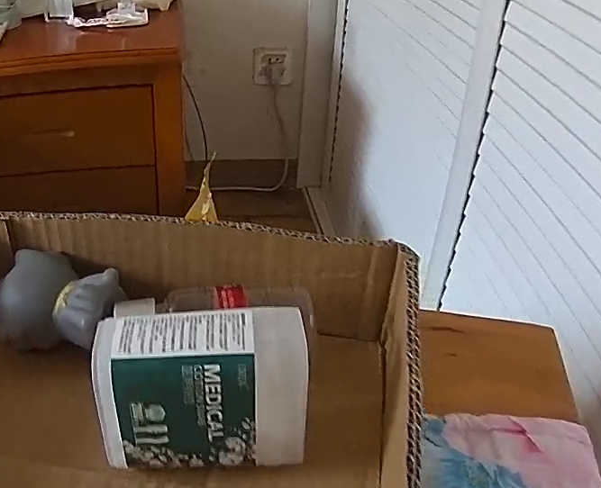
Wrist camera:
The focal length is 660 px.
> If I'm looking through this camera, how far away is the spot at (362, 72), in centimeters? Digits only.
124.7
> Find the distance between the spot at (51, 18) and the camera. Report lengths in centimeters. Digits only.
115.2
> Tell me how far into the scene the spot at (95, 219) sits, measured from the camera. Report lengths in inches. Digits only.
13.3
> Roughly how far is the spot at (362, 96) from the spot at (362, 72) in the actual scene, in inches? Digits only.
1.9
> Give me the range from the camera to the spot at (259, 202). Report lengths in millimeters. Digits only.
1575
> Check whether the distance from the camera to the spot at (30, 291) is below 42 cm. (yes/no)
Yes.
